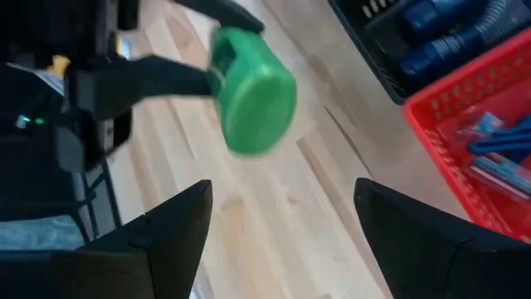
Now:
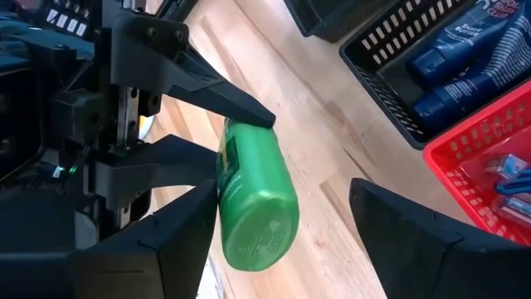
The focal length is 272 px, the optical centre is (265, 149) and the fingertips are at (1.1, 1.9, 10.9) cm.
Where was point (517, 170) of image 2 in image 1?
[492, 129]
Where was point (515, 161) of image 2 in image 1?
[491, 120]
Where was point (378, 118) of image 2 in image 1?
[362, 76]
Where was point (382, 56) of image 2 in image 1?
[372, 8]
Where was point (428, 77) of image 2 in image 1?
[417, 32]
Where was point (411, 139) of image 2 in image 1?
[393, 94]
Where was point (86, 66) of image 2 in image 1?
out of view
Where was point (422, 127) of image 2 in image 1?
[405, 84]
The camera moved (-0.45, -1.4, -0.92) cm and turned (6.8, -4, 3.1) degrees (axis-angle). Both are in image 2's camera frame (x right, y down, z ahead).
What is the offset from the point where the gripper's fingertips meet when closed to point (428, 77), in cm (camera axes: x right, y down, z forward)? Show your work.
In image 1: (417, 32)
Lens distortion: small
With the camera's turn undone = (417, 32) rotated by (-6.8, 4, -3.1) degrees = (430, 56)
Shift in y = 56 - 77 = -21 px
Pixels from centre = 56 - 149 = -93 px
Depth = (focal length * move down - pixels from centre * move ahead) / shift = (272 * (-1.4) - (-93) * (-0.92)) / (-21) = (-380.8 - 85.56) / (-21) = -466.36 / (-21) = 22.2 cm
Right of the camera: about 13.5 cm
Down from the camera: about -6.0 cm
From the fingertips = (right, down, depth) - fingertips = (13.5, -6.0, 22.2) - (1.1, 1.9, 10.9) = (12.4, -7.9, 11.3) cm
Between the fingers? no
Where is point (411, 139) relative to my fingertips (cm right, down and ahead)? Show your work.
In image 1: (393, 94)
Lens distortion: small
With the camera's turn undone = (393, 94) rotated by (-6.8, 4, -3.1) degrees = (412, 118)
Shift in y = 118 - 139 = -21 px
Pixels from centre = 118 - 149 = -31 px
Depth = (focal length * move down - pixels from centre * move ahead) / shift = (272 * (-1.4) - (-31) * (-0.92)) / (-21) = (-380.8 - 28.52) / (-21) = -409.32 / (-21) = 19.5 cm
Right of the camera = (x - centre x) * depth / focal length = (411 - 265) * 19.5 / 272 = 10.5 cm
Down from the camera = (y - centre y) * depth / focal length = (139 - 149) * 19.5 / 272 = -0.7 cm
From the fingertips = (right, down, depth) - fingertips = (10.5, -0.7, 19.5) - (1.1, 1.9, 10.9) = (9.4, -2.6, 8.6) cm
Between the fingers? no
